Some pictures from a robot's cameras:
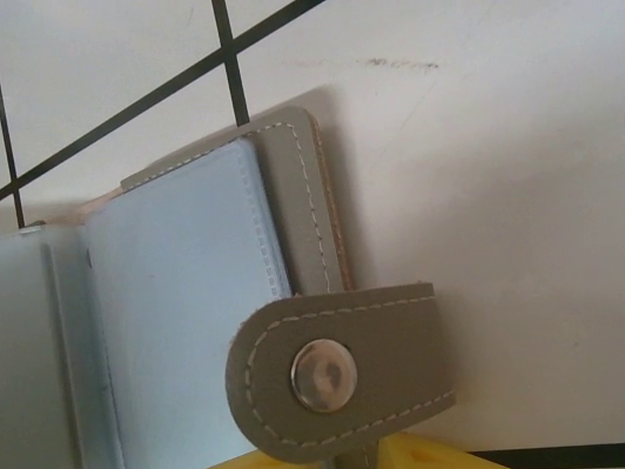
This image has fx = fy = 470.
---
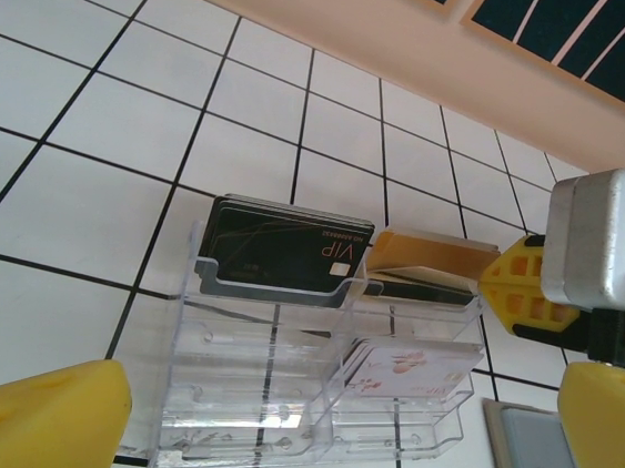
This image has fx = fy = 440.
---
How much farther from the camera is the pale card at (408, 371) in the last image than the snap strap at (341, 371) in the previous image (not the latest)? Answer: 0.219 metres
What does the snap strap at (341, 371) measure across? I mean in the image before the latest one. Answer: 0.021 metres
